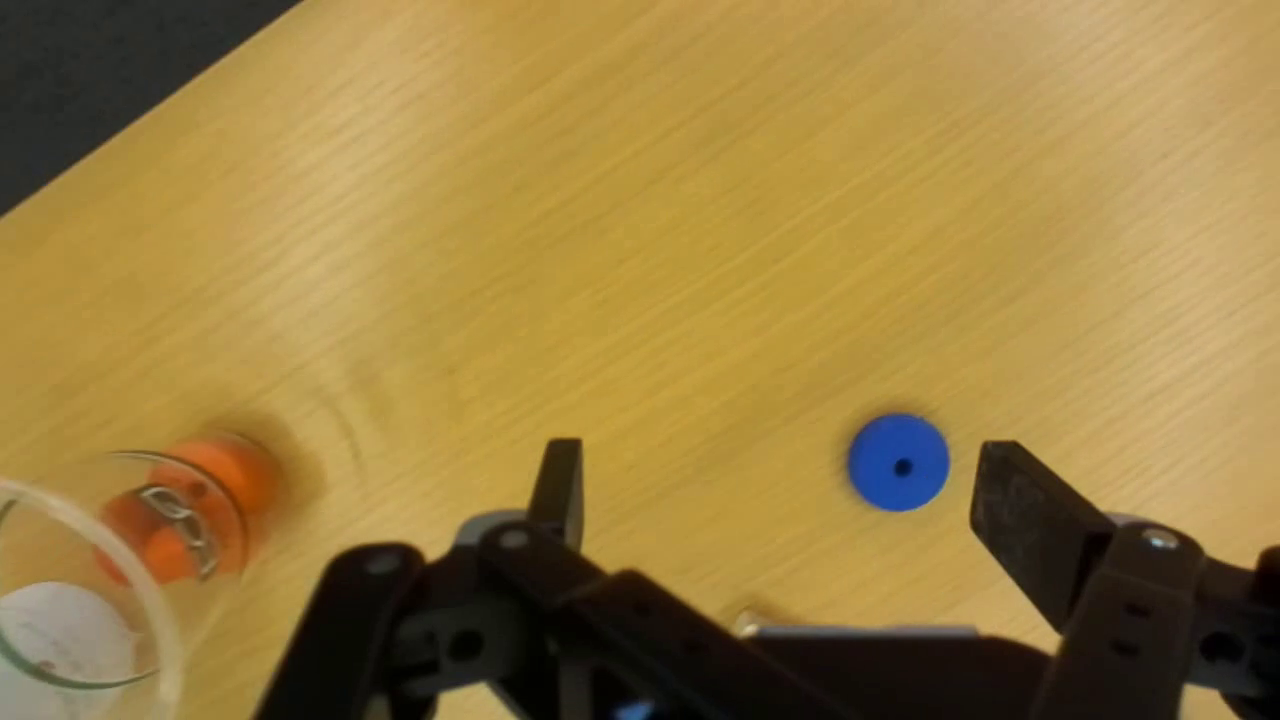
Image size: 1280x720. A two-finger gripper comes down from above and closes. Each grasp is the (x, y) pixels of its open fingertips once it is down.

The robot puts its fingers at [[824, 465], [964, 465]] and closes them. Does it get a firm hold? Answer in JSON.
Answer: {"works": true}

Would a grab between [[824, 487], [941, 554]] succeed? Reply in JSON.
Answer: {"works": false, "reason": "slips"}

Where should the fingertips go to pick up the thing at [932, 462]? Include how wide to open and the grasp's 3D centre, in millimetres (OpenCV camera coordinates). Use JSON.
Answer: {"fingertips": [[840, 511], [949, 403]], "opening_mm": 59, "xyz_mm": [97, 37, 286]}

